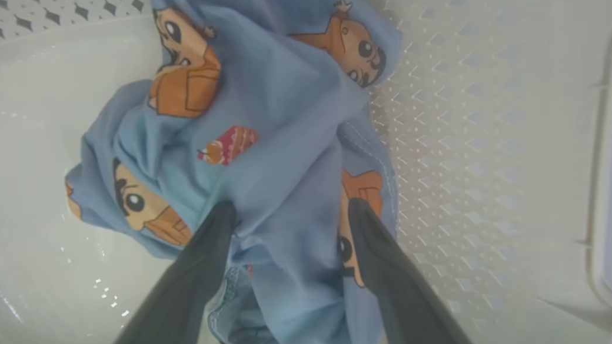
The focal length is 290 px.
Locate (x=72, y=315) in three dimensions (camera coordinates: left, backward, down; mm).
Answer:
(176, -203, 108)

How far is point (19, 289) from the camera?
0.602 ft

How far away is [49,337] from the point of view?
0.601ft

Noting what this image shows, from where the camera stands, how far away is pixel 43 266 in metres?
0.20

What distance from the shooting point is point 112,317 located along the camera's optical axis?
0.694ft

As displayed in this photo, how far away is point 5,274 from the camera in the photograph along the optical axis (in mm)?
177

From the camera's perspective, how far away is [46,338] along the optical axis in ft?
0.60

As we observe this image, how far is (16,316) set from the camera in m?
0.17

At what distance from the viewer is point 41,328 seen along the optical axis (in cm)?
18.3

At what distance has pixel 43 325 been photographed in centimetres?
18.5
